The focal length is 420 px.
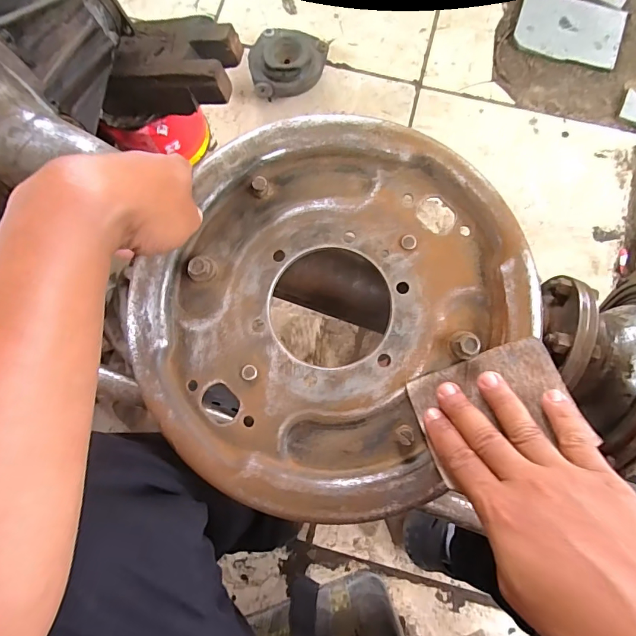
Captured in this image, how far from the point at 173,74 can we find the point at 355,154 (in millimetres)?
351

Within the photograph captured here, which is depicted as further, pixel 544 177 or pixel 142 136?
pixel 544 177

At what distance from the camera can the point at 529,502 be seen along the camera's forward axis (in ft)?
0.735

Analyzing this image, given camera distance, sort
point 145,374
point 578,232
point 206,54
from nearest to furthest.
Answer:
1. point 145,374
2. point 206,54
3. point 578,232

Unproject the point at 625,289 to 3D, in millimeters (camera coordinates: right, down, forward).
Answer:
(289, -26, 392)

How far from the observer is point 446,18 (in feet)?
2.551

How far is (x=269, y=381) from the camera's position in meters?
0.316

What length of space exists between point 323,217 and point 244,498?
217mm

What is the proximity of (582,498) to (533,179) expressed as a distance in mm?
664

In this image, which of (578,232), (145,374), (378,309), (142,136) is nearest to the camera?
(145,374)

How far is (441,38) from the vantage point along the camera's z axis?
0.773m

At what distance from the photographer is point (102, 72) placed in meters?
0.502

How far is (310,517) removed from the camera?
11.45 inches

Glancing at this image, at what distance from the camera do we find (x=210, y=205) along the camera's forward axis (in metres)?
0.328

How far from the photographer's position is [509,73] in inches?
29.90

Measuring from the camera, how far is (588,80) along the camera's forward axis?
0.753 metres

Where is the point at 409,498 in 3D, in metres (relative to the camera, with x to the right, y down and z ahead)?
(0.063, 0.125, 0.287)

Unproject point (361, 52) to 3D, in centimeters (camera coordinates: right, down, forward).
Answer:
(8.0, -48.9, 76.8)

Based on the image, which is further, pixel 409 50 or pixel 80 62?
pixel 409 50

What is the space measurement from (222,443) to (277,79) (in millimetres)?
645

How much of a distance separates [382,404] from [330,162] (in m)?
0.195

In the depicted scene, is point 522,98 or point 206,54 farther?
point 522,98

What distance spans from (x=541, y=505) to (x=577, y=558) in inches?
1.09
